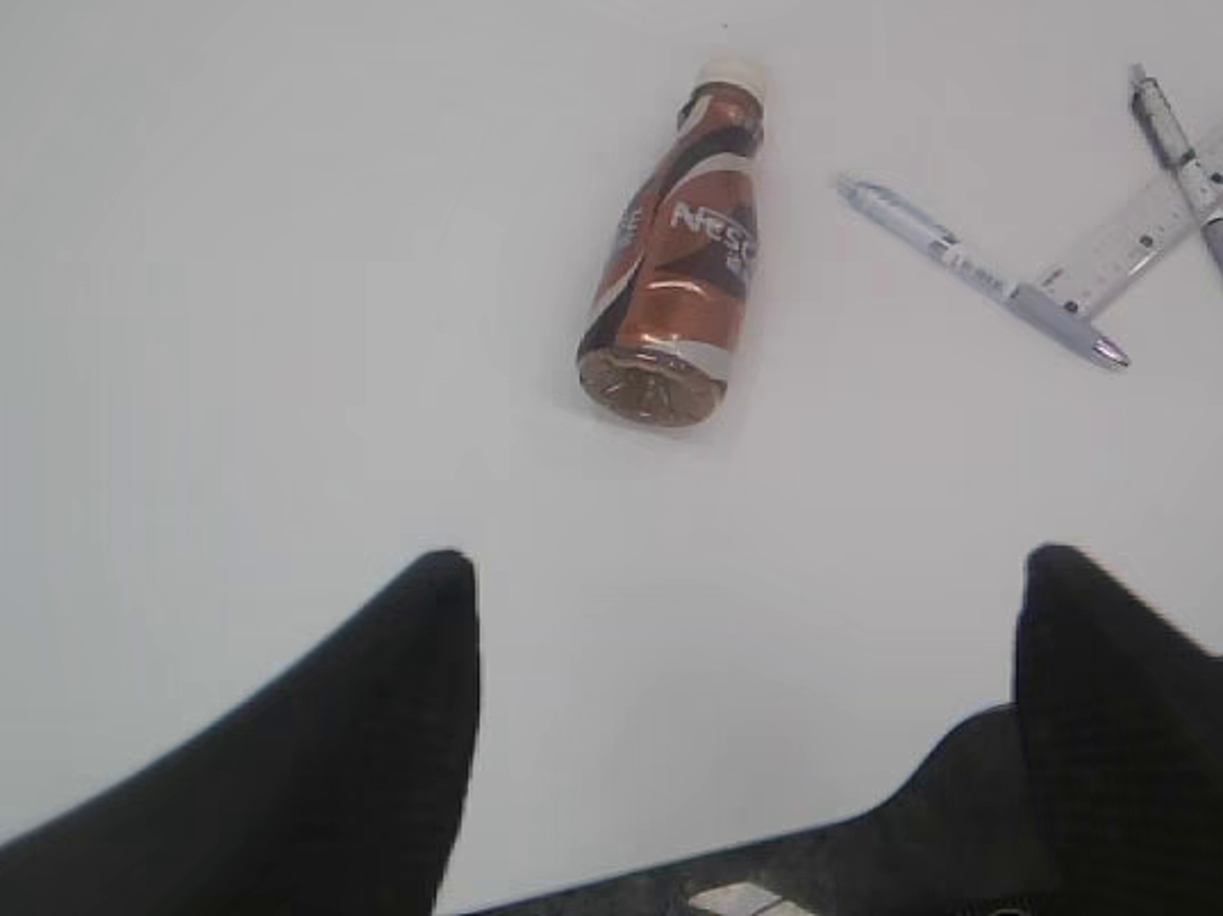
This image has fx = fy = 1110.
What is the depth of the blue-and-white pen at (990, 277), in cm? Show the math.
Real span ≈ 14.8 cm
Opposite edges: (841, 178), (1125, 367)
Span in the image = √((1125 − 841)² + (367 − 178)²) = 341 px
Depth = focal length × real span / span in the image = 1110 × 14.8 / 341 = 48.2 cm
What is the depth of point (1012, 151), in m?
0.528
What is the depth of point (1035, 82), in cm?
55.0
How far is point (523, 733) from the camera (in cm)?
38.7
